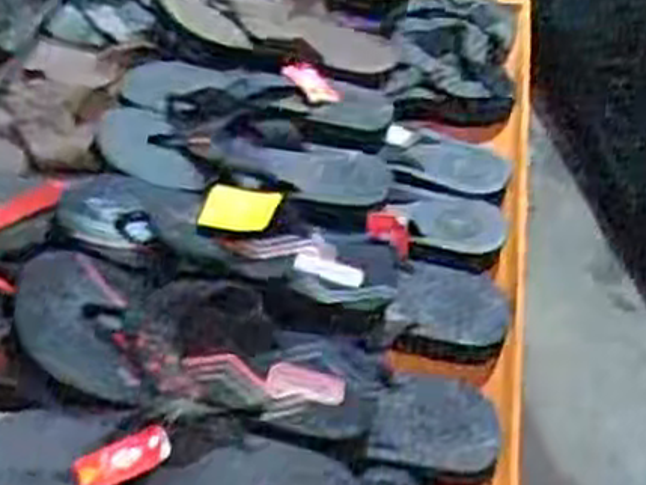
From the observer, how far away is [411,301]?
939 mm

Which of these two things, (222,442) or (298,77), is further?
(298,77)

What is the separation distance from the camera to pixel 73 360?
32.12 inches

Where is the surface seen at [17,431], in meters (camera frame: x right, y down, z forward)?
(-0.214, 0.132, 0.774)

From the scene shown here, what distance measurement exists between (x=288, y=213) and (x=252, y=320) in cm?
12.7

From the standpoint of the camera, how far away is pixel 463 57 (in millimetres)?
1209

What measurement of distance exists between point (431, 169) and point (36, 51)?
407mm

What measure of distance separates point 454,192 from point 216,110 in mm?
239

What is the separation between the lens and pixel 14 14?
1045 mm

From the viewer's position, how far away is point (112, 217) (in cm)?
91.6

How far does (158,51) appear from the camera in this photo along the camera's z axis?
117.8 centimetres

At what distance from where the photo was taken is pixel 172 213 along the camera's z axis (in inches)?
36.82

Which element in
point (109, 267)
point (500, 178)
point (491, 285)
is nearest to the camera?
point (109, 267)

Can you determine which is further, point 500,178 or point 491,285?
point 500,178

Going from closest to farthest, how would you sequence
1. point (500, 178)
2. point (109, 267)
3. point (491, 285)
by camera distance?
point (109, 267) < point (491, 285) < point (500, 178)

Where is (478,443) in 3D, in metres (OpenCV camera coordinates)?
(0.115, 0.150, 0.857)

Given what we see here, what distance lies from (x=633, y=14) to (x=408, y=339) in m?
1.109

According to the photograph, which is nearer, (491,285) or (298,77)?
(491,285)

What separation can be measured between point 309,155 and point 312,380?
10.37 inches

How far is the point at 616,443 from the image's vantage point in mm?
1834

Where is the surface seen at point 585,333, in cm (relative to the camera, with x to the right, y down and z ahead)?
(45.2, 15.6, 198.0)

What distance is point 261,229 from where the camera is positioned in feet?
3.059

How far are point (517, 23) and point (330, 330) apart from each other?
0.522 m
